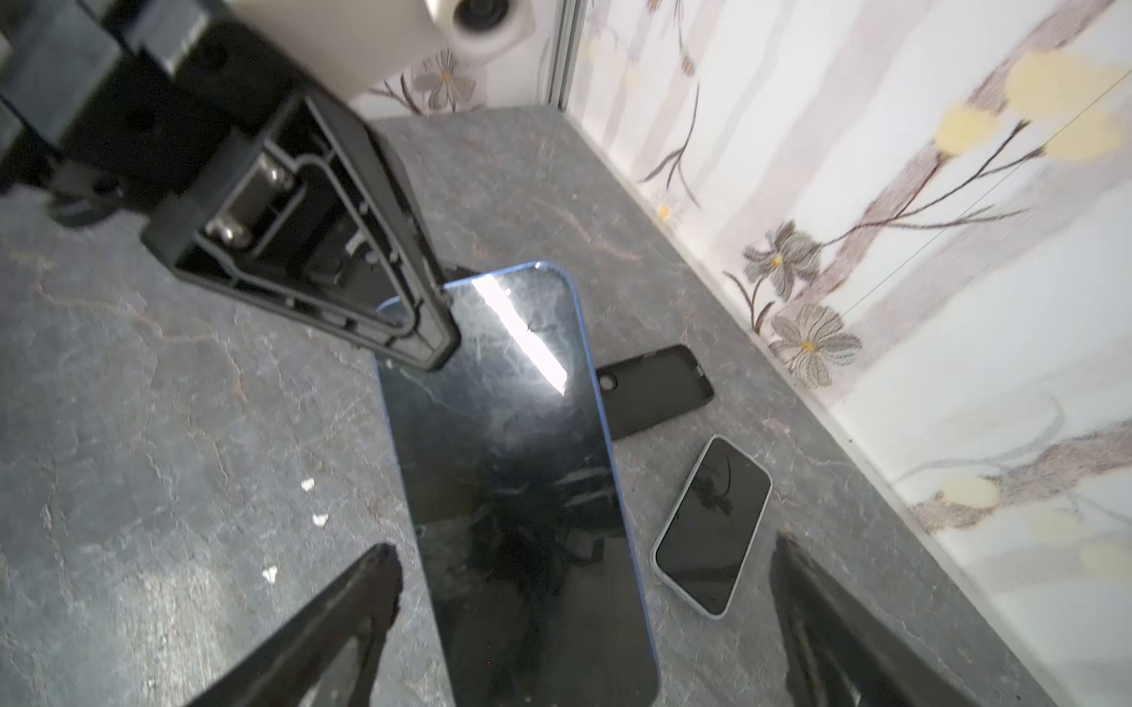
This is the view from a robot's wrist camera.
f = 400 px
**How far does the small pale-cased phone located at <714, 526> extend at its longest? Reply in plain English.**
In real life, the small pale-cased phone located at <714, 526> is about 14.8 cm long.

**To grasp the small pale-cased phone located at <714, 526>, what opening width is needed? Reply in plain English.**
The estimated width of the small pale-cased phone located at <714, 526> is 7.6 cm.

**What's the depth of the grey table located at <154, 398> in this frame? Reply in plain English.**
The grey table appears at a camera distance of 32.9 cm.

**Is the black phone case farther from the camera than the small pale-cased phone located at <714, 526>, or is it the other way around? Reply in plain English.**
Between the black phone case and the small pale-cased phone located at <714, 526>, the more distant from the lens is the black phone case.

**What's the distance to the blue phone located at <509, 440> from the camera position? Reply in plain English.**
From the lens, the blue phone located at <509, 440> is about 13.0 cm away.

